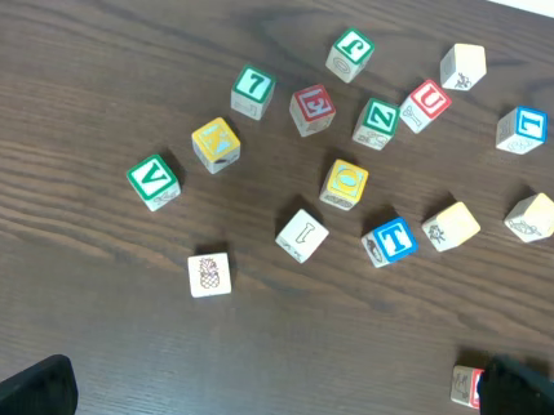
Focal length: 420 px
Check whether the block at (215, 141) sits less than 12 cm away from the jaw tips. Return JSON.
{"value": false}
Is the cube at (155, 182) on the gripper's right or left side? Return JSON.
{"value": "left"}
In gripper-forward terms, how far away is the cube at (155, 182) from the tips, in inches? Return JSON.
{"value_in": 9.6}
